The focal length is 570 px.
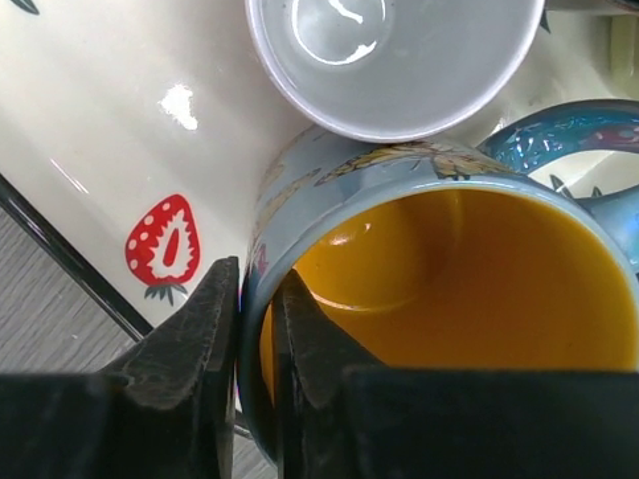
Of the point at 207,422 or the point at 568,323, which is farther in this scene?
the point at 568,323

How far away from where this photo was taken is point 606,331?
0.456 feet

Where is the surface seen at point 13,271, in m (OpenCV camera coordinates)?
(-0.129, 0.014, 0.230)

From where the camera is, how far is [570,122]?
165 millimetres

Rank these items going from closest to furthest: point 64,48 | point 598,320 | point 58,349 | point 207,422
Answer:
point 207,422 < point 598,320 < point 64,48 < point 58,349

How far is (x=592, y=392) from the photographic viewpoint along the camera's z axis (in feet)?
0.116

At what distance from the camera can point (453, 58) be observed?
147 mm

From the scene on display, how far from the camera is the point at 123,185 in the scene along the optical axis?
219 mm

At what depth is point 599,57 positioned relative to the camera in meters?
0.226

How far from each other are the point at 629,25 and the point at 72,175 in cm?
20.8

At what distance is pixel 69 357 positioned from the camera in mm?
245

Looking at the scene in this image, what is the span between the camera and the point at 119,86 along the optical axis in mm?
208

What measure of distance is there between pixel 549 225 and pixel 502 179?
0.032 metres

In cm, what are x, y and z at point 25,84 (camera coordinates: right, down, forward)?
(-11.0, -5.8, 20.2)

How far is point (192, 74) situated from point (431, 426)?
0.199 metres

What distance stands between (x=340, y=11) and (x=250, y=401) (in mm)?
144

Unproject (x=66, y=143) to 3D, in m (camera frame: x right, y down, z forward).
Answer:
(-0.097, -0.037, 0.210)

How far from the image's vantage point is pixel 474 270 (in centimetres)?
18.1

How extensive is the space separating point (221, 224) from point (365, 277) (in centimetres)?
6.9

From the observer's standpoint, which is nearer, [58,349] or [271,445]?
[271,445]

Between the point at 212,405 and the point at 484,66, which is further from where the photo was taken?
the point at 484,66

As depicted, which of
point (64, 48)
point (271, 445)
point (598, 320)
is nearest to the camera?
point (271, 445)

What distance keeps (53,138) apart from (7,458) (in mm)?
204
